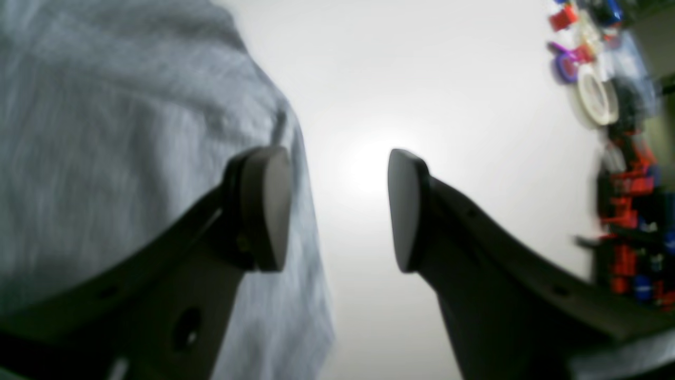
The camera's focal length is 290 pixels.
> What depth would a depth sensor at the camera report for the point at column 219, row 76?
Options: 209 millimetres | 508 millimetres | 326 millimetres
209 millimetres
> Looking at this photo, what's the depth of the point at column 112, row 243?
Options: 162 millimetres | 346 millimetres
162 millimetres
> Which is nearer to the camera, would you say: the point at column 334, row 92 or the point at column 204, row 296?
Options: the point at column 334, row 92 | the point at column 204, row 296
the point at column 204, row 296
> Which of the two, the point at column 367, row 60 or the point at column 664, row 222, is further from the camera?
Options: the point at column 664, row 222 | the point at column 367, row 60
the point at column 664, row 222
> Find the distance between the point at column 37, row 81 and the camera.
Options: 498 millimetres | 158 millimetres | 280 millimetres | 89 millimetres
158 millimetres
